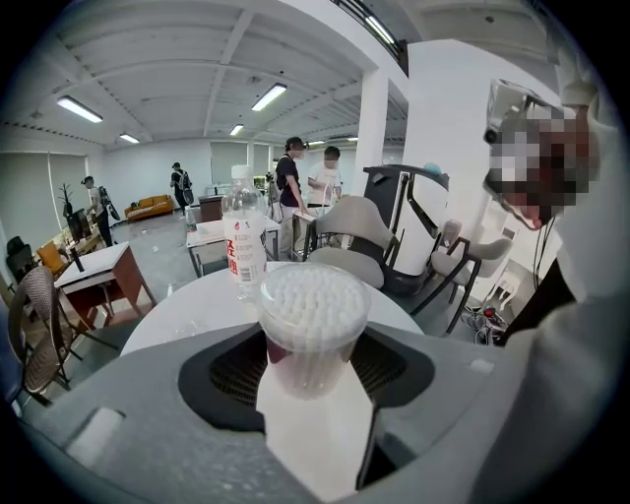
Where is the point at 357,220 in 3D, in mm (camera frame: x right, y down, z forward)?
(321, -192, 974)

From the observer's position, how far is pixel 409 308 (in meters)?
1.105

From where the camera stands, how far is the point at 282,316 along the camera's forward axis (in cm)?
7.4

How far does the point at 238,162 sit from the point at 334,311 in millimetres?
6408

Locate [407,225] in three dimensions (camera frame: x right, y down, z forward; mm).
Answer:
(743, -179, 1021)

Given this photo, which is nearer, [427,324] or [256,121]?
[427,324]

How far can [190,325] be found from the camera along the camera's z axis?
7.43 inches

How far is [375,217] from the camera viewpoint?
0.905m

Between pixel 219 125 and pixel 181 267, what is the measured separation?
14.999ft

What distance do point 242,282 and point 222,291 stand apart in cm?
9.3

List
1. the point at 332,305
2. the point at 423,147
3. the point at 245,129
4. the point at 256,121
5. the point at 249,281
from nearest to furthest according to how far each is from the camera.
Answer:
the point at 332,305, the point at 249,281, the point at 423,147, the point at 256,121, the point at 245,129

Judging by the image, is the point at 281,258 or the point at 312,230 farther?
the point at 281,258

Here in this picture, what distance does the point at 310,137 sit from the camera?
4731 mm

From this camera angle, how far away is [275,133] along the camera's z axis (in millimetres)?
4525

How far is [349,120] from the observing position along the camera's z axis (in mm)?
3346

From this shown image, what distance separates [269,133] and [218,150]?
1.937m

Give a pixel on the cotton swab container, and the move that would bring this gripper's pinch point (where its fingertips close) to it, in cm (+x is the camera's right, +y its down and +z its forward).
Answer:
(314, 318), offset (-0.6, -1.7, -3.7)

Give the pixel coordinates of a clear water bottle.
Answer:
[243, 242]

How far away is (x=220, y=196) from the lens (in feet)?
8.734
